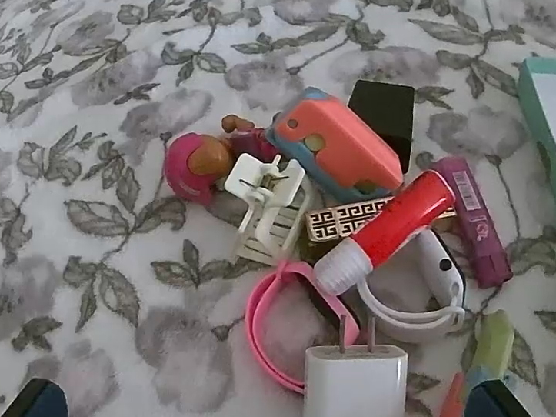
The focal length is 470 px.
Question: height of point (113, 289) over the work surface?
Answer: 0 millimeters.

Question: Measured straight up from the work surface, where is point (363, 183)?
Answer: 17 millimeters.

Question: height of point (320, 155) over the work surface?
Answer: 34 millimeters.

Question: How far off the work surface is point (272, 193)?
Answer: 40 millimeters.

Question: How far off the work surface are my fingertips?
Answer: 94 millimeters.

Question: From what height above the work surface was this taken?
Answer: 223 millimeters.

